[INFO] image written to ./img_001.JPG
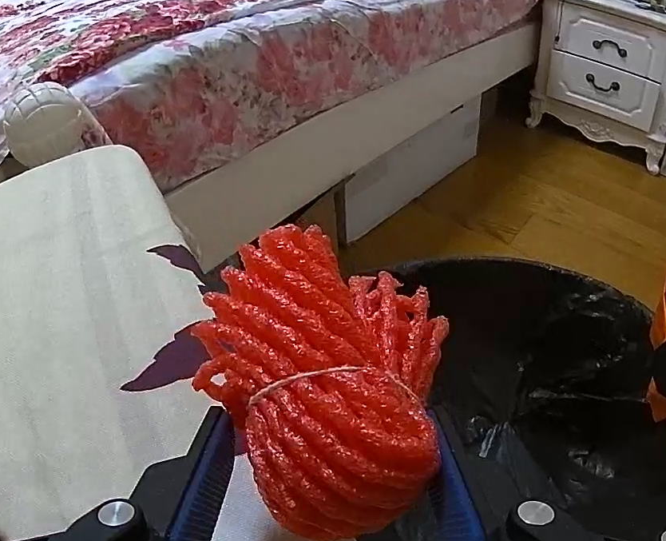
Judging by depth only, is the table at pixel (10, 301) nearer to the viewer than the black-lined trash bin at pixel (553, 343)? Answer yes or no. yes
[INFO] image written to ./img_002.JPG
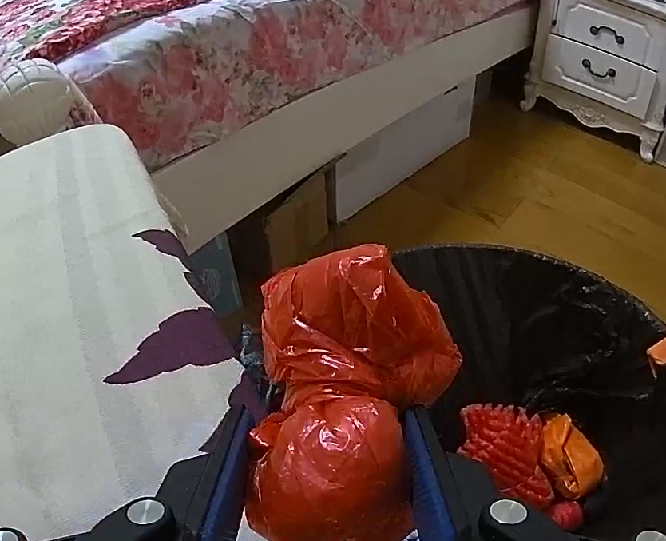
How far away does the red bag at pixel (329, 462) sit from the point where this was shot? 3.8 in
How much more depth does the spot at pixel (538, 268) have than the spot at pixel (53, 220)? 2.9 in
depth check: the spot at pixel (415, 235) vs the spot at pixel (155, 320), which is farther the spot at pixel (415, 235)
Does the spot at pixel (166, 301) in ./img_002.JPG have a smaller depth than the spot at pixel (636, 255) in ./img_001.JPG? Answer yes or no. yes
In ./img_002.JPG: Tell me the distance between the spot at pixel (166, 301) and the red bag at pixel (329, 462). 4.5 in
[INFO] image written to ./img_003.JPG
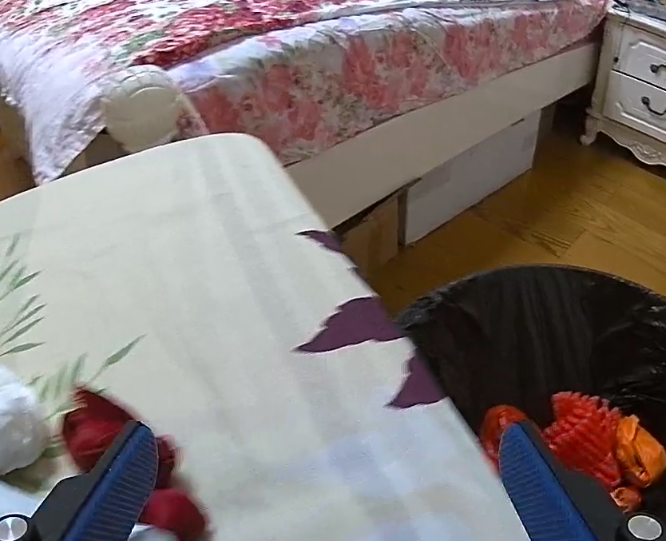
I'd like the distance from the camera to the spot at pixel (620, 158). 63.9 in
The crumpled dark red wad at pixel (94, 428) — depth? 5.5 in
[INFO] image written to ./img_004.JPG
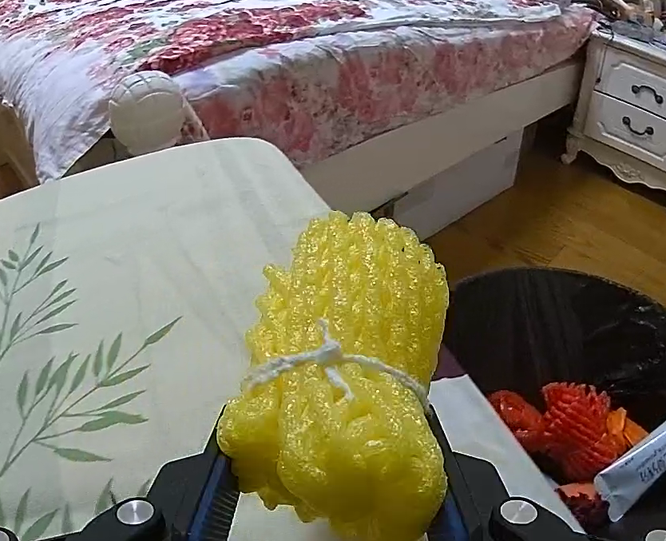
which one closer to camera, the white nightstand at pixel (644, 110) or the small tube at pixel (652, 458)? the small tube
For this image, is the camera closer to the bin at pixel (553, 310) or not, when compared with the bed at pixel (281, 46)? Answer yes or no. yes
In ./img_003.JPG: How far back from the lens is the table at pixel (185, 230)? 10.6 in
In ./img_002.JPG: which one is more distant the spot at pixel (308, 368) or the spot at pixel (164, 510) the spot at pixel (308, 368)
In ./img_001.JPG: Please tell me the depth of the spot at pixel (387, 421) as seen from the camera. 3.7 in
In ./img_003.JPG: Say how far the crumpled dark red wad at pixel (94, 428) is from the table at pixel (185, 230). 5.8 in
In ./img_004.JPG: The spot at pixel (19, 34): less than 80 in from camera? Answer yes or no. yes
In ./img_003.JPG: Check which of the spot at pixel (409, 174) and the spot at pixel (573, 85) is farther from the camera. the spot at pixel (573, 85)
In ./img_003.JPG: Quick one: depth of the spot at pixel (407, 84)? 34.1 in
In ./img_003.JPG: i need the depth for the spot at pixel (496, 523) 5.7 in
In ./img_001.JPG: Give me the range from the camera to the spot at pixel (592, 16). 52.2 in
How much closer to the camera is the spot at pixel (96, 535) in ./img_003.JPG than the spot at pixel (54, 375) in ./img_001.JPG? 3.6 in
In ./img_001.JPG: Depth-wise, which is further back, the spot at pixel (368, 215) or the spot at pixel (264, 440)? the spot at pixel (368, 215)
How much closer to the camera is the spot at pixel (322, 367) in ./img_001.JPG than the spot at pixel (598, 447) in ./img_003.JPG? 7.1 in
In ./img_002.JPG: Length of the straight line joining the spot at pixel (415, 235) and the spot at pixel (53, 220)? 40.4 in
